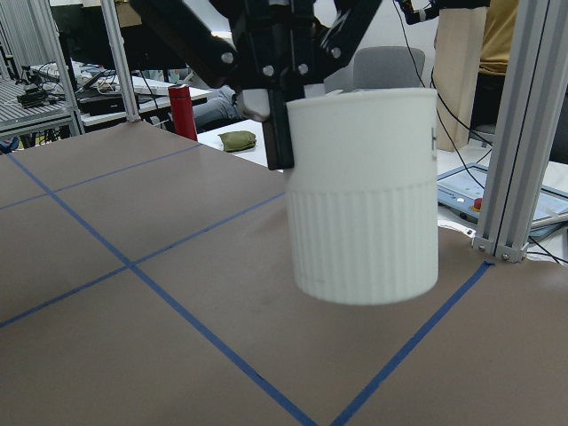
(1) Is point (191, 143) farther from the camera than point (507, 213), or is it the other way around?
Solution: point (191, 143)
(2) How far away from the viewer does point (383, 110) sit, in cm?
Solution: 18.4 centimetres
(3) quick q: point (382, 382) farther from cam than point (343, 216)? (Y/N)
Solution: Y
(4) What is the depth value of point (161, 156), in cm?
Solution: 107.0 centimetres
